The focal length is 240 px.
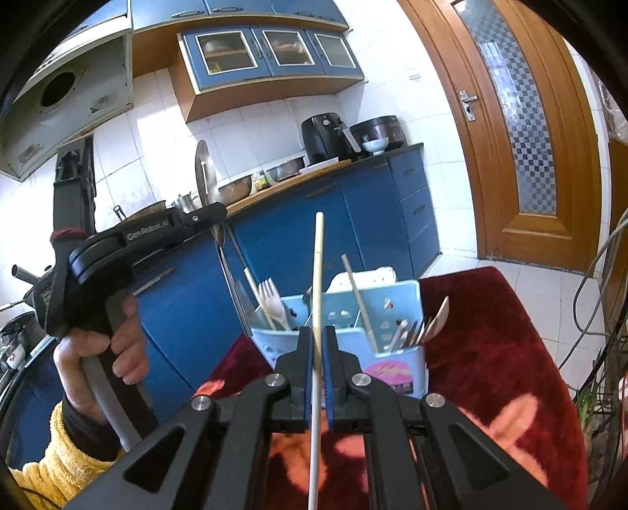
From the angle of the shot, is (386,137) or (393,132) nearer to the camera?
(386,137)

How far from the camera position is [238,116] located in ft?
3.55

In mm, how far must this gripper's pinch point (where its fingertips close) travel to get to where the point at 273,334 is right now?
123

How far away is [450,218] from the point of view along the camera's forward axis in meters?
1.39

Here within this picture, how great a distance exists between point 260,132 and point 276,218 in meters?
0.76

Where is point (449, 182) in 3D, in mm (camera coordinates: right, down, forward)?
(840, -560, 1255)

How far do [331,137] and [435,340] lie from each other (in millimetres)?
1093

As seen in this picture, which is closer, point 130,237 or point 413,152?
point 130,237

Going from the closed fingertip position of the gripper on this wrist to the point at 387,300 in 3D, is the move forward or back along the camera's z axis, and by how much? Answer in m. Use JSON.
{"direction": "forward", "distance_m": 0.116}

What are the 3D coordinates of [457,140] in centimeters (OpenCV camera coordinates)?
(82.5, -76.4, 106.1)

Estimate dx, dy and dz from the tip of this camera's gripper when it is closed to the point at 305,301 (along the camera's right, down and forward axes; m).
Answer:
(-0.012, -0.002, 0.156)

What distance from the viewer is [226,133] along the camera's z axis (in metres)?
1.07

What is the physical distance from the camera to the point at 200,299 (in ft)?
2.16

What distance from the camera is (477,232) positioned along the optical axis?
126.4cm

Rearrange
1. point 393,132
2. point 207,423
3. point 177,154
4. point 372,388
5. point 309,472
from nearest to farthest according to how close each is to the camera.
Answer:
point 207,423
point 372,388
point 309,472
point 177,154
point 393,132

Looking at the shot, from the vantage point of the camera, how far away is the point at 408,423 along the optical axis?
2.56 inches

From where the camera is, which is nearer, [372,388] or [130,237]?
[372,388]

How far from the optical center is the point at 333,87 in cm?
125.6

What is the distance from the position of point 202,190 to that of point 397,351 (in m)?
0.24

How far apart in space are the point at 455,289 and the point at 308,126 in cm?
109.6

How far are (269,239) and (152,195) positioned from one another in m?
0.69

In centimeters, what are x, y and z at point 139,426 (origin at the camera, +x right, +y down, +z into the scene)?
(-12.6, 11.1, 11.1)

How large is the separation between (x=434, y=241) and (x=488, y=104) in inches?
38.89

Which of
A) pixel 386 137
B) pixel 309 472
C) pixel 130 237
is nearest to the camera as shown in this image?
pixel 130 237

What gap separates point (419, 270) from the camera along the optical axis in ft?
4.61

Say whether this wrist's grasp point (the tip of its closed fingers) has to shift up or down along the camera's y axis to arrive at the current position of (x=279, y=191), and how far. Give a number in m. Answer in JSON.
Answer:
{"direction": "up", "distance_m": 0.299}

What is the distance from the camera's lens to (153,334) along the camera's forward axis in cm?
57.7
